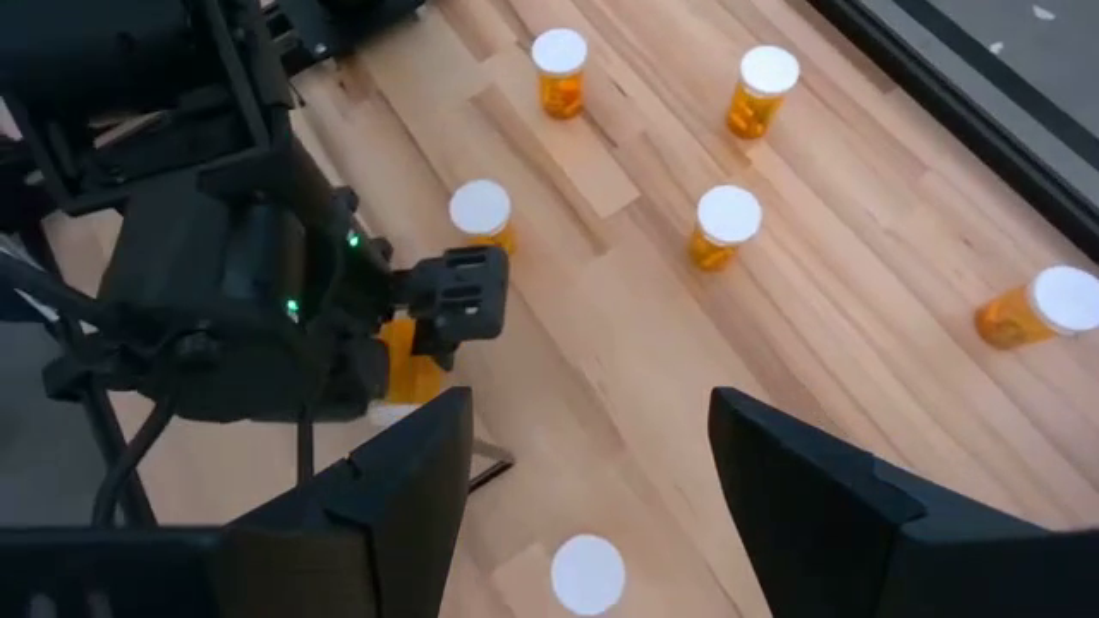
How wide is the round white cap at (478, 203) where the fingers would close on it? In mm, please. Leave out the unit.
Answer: 45
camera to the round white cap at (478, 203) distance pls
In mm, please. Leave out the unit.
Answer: 417
